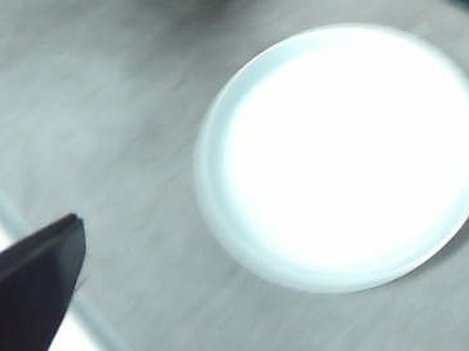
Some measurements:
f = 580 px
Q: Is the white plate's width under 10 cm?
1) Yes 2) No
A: 2
